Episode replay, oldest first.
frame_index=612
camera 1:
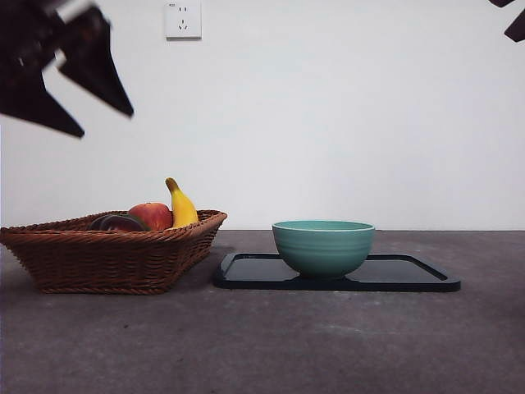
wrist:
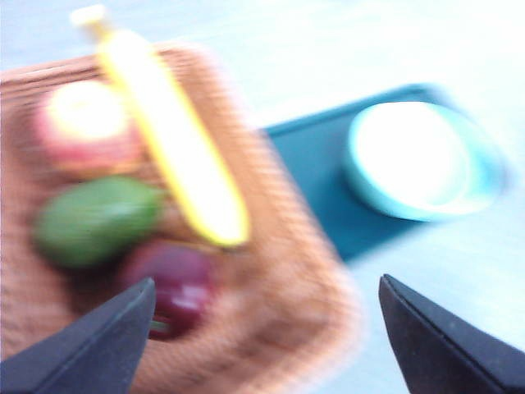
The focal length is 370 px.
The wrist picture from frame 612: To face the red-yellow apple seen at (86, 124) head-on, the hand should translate 0.127 m to the left and 0.028 m up.
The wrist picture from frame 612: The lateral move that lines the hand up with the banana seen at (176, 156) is 0.073 m to the left.
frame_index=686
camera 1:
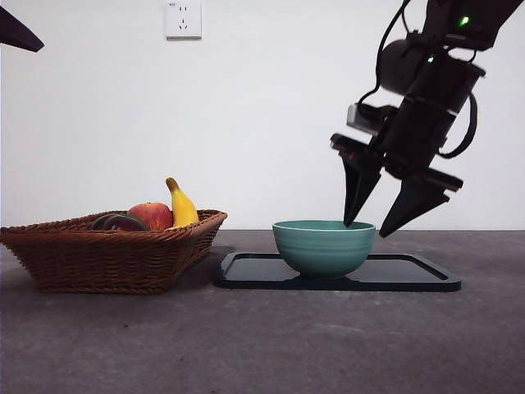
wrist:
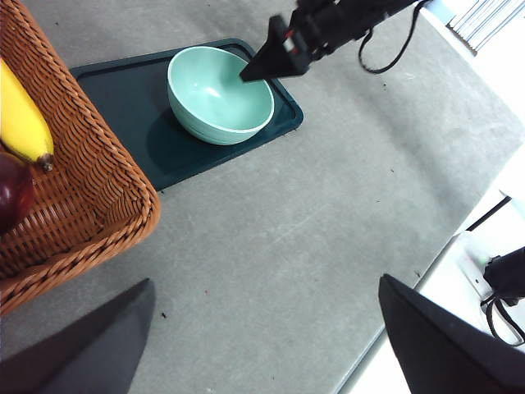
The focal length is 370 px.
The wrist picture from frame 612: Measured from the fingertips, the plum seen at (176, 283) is 0.119 m away.
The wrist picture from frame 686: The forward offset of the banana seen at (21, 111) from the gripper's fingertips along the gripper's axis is 0.201 m.
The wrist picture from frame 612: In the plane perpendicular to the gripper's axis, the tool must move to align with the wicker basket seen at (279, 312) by 0.007 m to the right and 0.114 m down.
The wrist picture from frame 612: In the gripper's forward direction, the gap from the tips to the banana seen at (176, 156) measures 0.179 m.
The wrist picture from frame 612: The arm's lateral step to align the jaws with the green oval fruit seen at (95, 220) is 0.113 m to the left.
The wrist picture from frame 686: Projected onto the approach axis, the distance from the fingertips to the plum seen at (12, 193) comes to 0.145 m.
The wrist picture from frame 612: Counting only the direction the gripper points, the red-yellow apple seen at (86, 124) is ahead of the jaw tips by 0.155 m.
